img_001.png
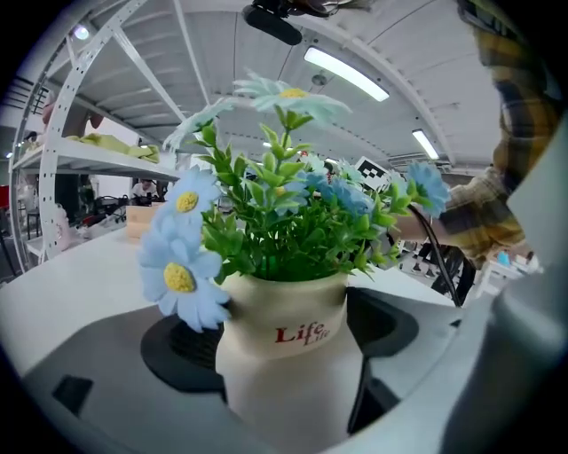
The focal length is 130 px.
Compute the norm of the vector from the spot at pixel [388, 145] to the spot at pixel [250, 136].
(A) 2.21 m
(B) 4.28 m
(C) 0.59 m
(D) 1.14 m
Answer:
B
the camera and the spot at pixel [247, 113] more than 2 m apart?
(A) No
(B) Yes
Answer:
B
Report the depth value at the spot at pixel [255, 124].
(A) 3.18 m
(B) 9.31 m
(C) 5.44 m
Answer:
A
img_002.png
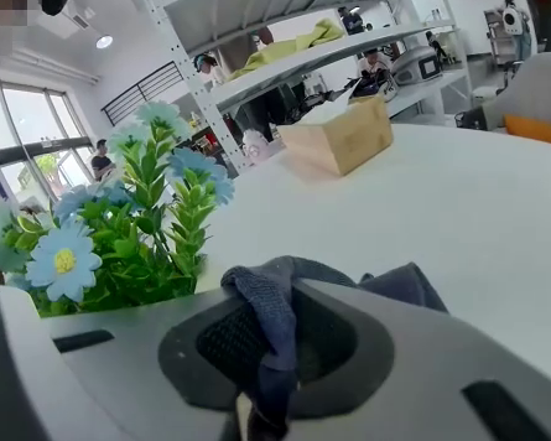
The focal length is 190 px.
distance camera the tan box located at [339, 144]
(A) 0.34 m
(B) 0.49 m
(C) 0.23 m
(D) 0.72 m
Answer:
C
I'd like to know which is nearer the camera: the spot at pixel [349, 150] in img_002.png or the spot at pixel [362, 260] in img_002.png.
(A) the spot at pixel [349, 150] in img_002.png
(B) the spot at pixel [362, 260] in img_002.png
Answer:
B
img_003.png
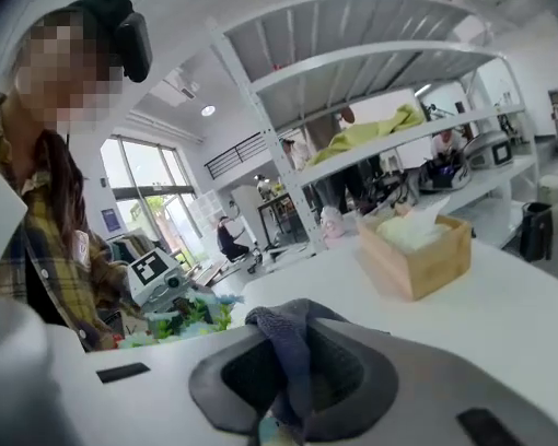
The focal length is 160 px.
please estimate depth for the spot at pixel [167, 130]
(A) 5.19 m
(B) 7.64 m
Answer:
A
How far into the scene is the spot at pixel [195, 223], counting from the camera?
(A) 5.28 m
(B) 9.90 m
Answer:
A
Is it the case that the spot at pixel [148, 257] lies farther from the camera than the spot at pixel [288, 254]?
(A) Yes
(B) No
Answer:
B
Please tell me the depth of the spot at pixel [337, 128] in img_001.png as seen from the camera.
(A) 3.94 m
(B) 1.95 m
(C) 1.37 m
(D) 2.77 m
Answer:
D
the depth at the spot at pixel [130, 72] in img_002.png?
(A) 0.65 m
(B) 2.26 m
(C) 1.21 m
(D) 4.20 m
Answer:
D
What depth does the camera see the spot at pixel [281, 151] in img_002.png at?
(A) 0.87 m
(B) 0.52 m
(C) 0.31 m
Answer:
B
